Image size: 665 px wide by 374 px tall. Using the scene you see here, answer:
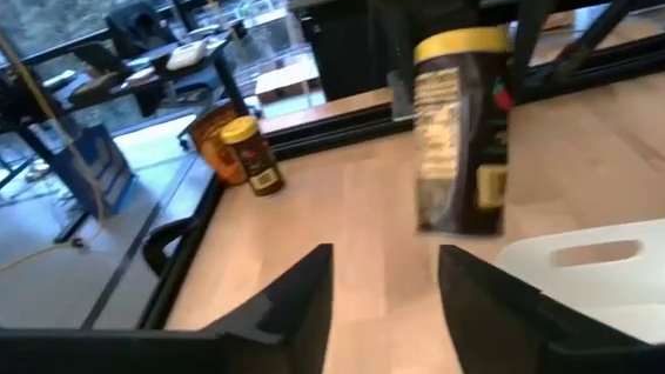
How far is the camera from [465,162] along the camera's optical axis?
0.191 m

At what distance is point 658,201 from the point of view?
0.342 metres

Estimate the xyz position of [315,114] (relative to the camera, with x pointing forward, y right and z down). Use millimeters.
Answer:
(701, -31, -132)

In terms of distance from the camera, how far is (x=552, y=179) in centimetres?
40.4

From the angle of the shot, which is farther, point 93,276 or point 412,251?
point 93,276

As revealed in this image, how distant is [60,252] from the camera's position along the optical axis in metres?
2.387

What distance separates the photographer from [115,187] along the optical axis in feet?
8.708

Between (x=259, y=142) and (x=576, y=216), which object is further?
(x=259, y=142)

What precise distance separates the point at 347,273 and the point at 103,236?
247.8 cm

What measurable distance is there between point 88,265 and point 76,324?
0.469 meters

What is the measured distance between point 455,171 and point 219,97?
9.761 ft

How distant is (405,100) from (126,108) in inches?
120.46

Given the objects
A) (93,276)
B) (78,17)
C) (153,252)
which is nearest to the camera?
(153,252)

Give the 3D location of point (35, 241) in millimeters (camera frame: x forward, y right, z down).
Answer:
(2579, -2004, 370)

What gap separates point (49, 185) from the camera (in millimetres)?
3229

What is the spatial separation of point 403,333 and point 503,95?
0.703 ft

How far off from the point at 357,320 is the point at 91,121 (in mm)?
3029

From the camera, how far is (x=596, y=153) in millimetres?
417

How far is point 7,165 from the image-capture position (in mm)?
3443

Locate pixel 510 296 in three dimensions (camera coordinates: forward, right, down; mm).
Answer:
(71, 34, 21)

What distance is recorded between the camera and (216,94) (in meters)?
2.931

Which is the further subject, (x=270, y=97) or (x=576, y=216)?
(x=270, y=97)

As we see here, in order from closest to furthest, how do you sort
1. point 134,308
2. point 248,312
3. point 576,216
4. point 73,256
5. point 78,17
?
point 248,312, point 576,216, point 134,308, point 73,256, point 78,17
